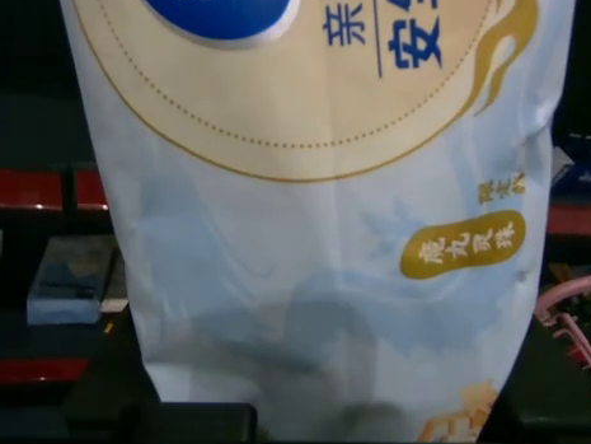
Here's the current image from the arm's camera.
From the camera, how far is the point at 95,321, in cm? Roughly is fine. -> 73 cm or so.
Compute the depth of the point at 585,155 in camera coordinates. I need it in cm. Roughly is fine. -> About 60 cm.
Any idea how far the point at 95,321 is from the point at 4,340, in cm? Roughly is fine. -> About 15 cm apart.
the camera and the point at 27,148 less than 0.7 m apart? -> Yep
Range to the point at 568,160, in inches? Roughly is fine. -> The point at 568,160 sits about 22 in away.
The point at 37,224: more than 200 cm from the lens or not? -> Nope
